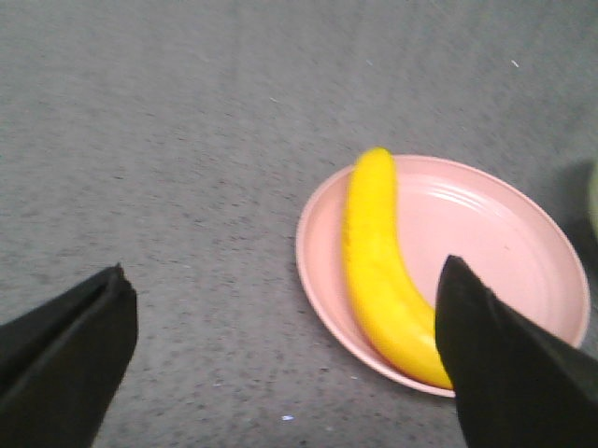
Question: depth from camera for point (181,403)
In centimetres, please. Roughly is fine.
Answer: 26cm or so.

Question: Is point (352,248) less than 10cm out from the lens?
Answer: No.

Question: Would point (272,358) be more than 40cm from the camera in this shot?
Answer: No.

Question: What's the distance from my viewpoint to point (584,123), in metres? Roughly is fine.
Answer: That's 0.47m.

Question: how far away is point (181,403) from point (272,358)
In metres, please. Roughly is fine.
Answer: 0.06m

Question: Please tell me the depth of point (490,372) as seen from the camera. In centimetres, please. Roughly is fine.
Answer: Point (490,372) sits about 9cm away.

